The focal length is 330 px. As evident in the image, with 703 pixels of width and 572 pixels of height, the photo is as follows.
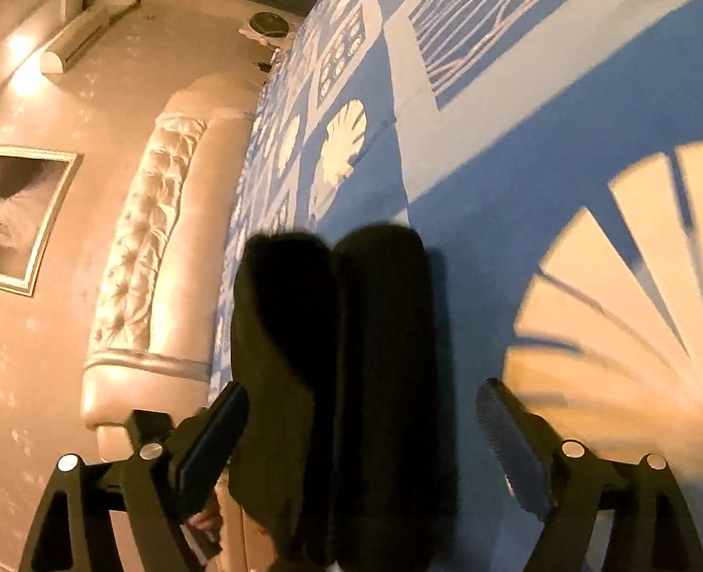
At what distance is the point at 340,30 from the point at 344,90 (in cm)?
23.8

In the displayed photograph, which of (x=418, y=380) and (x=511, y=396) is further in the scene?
(x=418, y=380)

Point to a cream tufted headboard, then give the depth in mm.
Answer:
[149,249], 1184 mm

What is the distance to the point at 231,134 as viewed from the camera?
1410 mm

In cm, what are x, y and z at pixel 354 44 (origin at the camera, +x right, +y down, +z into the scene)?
(0.2, -30.7, 33.2)

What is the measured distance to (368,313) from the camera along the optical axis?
0.430 ft

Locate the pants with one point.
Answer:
(378,404)

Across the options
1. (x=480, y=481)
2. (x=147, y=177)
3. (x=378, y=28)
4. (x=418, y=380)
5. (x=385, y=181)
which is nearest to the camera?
(x=480, y=481)

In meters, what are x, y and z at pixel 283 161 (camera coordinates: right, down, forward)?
(-0.126, -0.228, 0.559)

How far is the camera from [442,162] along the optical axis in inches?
5.95

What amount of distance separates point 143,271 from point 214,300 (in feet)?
1.161

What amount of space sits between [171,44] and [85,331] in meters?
2.143

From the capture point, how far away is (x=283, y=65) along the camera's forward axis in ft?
4.154

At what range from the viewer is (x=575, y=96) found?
3.26 inches

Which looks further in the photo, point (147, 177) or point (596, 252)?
point (147, 177)

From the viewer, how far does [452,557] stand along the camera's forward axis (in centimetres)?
9.5

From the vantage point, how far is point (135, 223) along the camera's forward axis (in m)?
1.207

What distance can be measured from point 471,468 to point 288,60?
4.860 feet

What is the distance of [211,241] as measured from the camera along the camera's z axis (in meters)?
1.242
